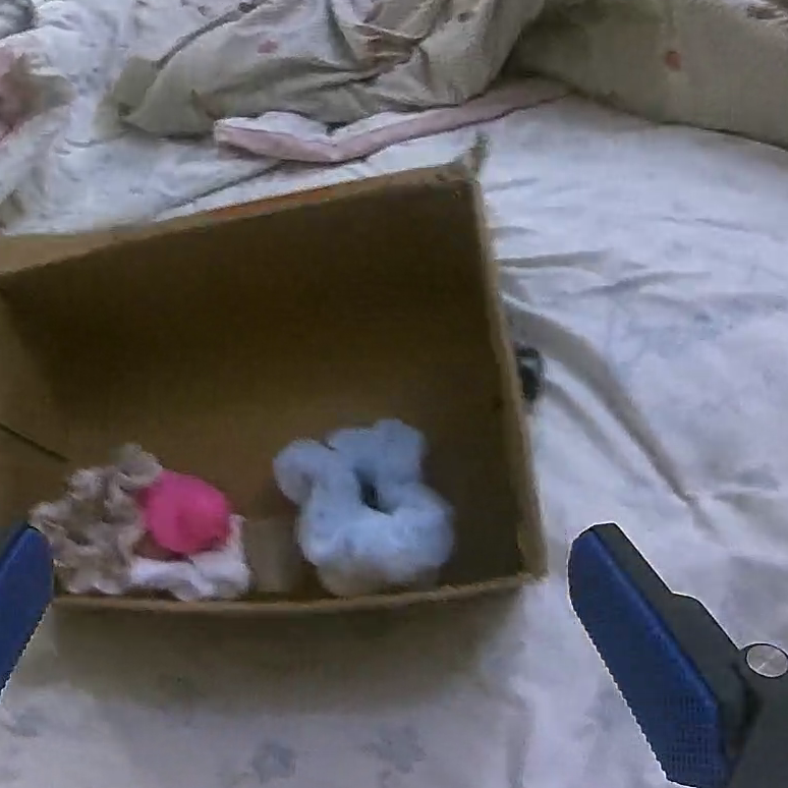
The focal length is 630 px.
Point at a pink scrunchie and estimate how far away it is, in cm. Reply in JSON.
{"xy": [184, 513], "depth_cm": 31.8}
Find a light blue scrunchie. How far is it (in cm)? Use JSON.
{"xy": [368, 508], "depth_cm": 29.6}
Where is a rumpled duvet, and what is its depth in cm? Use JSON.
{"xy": [525, 14], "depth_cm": 60.9}
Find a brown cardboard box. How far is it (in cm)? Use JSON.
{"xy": [240, 299], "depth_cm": 37.4}
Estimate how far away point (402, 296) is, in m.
0.373
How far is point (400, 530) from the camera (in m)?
0.269
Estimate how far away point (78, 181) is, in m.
0.856
